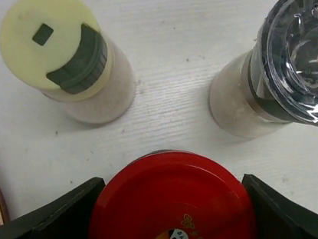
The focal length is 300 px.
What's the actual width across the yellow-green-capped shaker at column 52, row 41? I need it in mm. Looks like 40 mm.
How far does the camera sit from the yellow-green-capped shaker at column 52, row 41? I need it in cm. The yellow-green-capped shaker at column 52, row 41 sits about 14 cm away.
